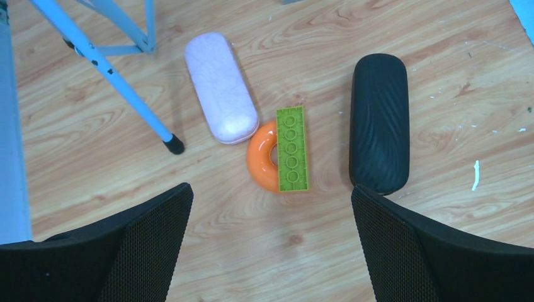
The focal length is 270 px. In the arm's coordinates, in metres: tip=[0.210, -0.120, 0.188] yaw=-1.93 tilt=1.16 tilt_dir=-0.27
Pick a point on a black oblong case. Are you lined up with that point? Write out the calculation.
Black oblong case: pixel (379, 149)
Spot straight below the gripper: (300, 211)
Offset right in the image ≈ 0.085 m
Offset up in the image ≈ 0.059 m
Image right, in the arm's axes = (cos(yaw), sin(yaw)) = (cos(-1.93), sin(-1.93)) = (-0.352, -0.936)
Image up, in the arm's axes = (-sin(yaw), cos(yaw)) = (0.936, -0.352)
Move = offset right × image right + offset up × image up = 0.085 × (-0.352, -0.936) + 0.059 × (0.936, -0.352) = (0.025, -0.100) m
New position = tip + move = (0.210, -0.120) + (0.025, -0.100) = (0.235, -0.220) m
Distance to move = √(0.025² + (-0.100)²) = 0.103 m
Lined up (within 0.02 m)? 0.103 ≥ 0.02, so no
